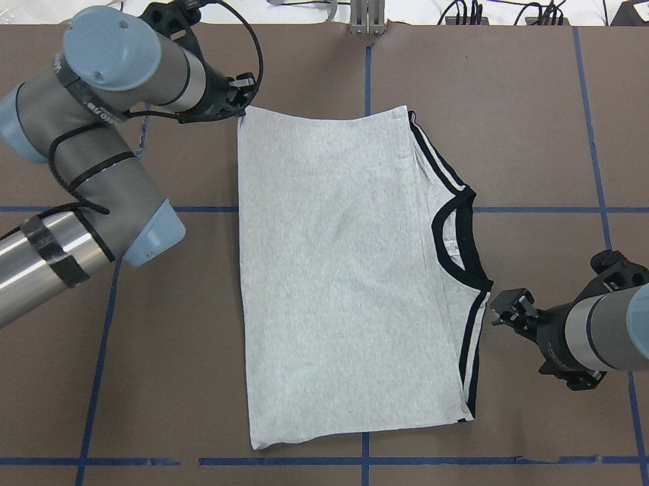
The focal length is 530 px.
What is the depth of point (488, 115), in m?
0.974
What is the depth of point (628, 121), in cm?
97.4
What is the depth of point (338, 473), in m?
0.750
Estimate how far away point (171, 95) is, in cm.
59.2
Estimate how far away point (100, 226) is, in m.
0.556
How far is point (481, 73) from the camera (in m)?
1.004
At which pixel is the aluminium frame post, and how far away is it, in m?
(367, 17), 0.991 m
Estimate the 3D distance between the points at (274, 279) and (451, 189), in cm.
33.2
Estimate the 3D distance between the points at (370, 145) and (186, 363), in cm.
47.0
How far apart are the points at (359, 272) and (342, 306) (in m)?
0.062
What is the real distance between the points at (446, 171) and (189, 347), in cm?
51.3
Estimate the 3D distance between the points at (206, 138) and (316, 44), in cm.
28.6
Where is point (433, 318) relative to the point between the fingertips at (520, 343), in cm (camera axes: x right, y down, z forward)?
-10.7, -2.5, 10.3
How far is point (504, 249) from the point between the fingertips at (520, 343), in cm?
20.5
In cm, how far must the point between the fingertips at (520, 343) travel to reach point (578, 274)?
21.3
